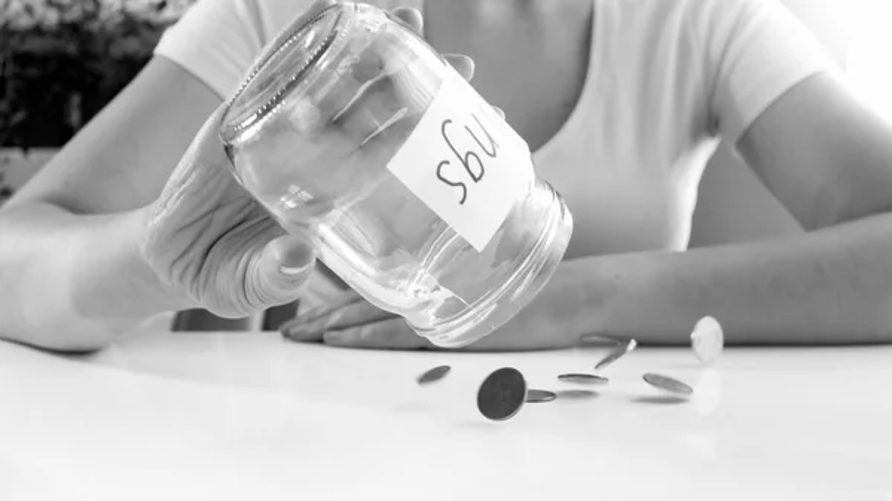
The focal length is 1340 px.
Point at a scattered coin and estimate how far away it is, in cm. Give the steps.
Location: (583, 379)
Endpoints: (558, 376), (608, 381)
Size in the image = sqrt((608 - 558)**2 + (381 - 376)**2) = 50 px
True size ~ 2.4 cm
Distance from the camera = focal length * true size / size in the image = 1340 * 2.4 / 50 = 64.3 cm
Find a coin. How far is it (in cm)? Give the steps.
Location: (501, 394)
Endpoints: (486, 417), (518, 370)
Size in the image = sqrt((518 - 486)**2 + (417 - 370)**2) = 57 px
True size ~ 2.3 cm
Distance from the camera = focal length * true size / size in the image = 1340 * 2.3 / 57 = 54.1 cm
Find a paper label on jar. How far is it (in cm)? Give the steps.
Location: (464, 162)
Endpoints: (440, 86), (489, 240)
Size in the image = sqrt((489 - 440)**2 + (240 - 86)**2) = 162 px
True size ~ 5.9 cm
Distance from the camera = focal length * true size / size in the image = 1340 * 5.9 / 162 = 48.8 cm
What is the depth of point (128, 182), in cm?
86.6
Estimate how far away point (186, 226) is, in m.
0.571
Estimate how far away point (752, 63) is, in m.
0.924
